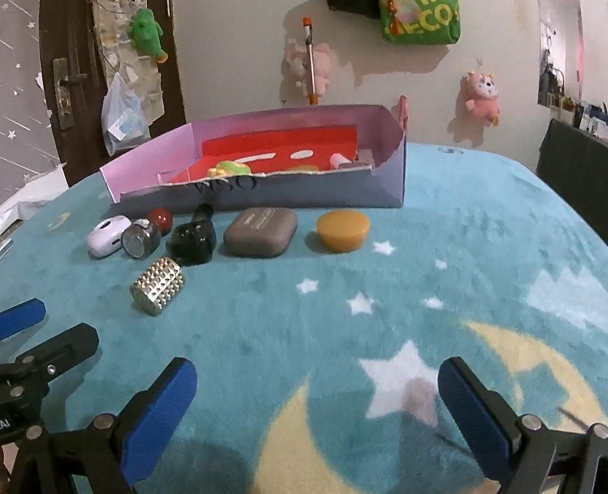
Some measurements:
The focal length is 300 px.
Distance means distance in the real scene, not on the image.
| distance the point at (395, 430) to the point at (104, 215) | 38.0 cm |
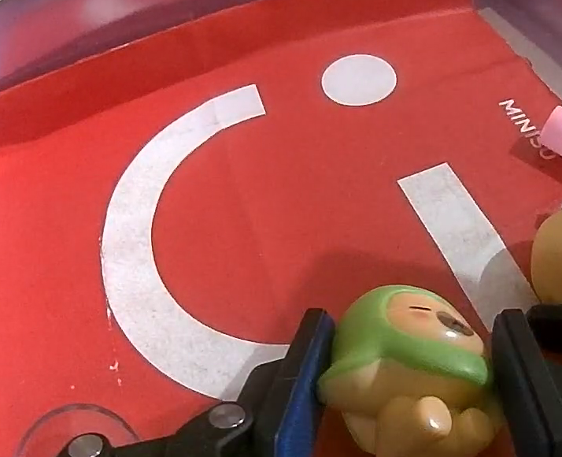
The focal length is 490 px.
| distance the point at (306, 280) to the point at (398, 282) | 2.8 cm |
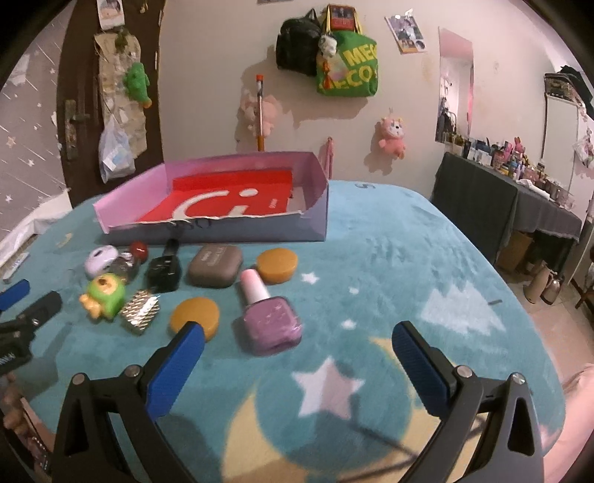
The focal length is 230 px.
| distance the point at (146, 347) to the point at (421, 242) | 30.4 cm |
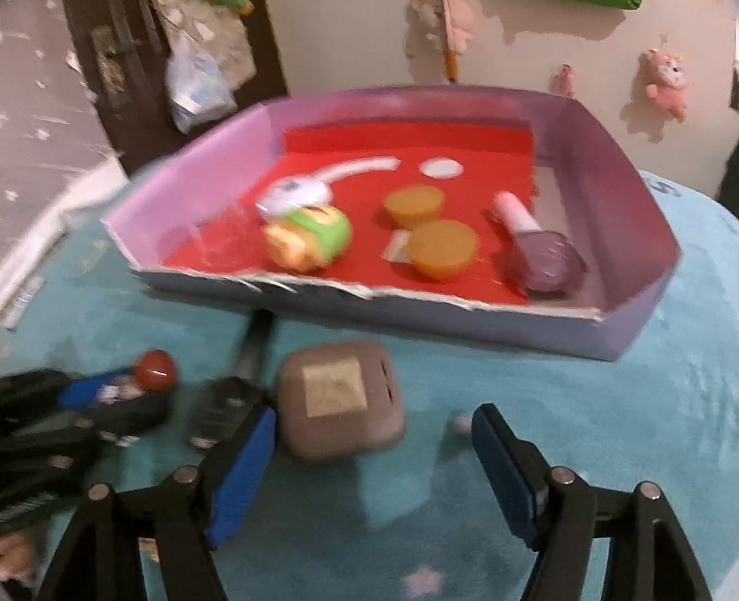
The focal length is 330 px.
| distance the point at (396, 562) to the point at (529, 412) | 7.6 cm |
